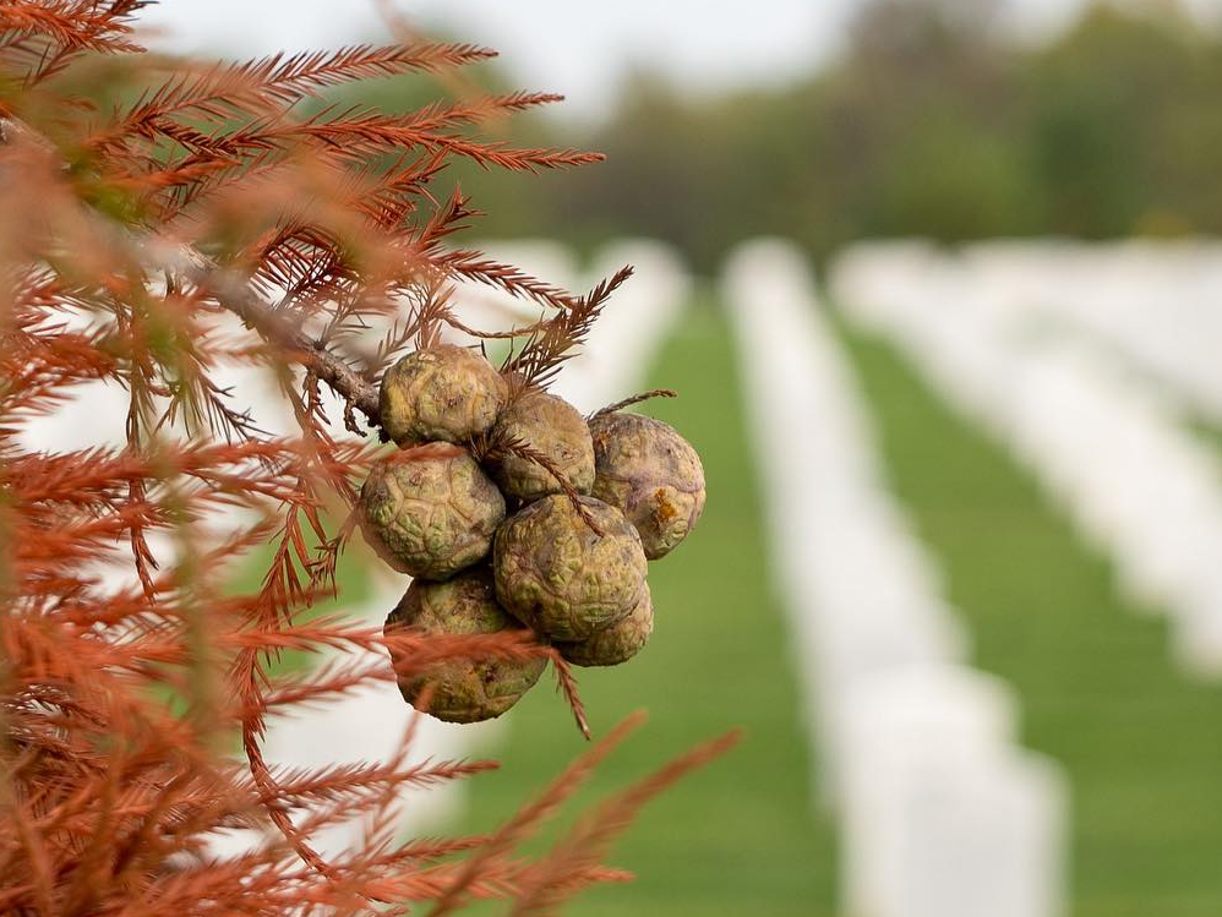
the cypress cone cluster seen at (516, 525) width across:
6 centimeters
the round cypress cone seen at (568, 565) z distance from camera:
62 centimeters
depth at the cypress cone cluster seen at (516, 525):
63 centimeters
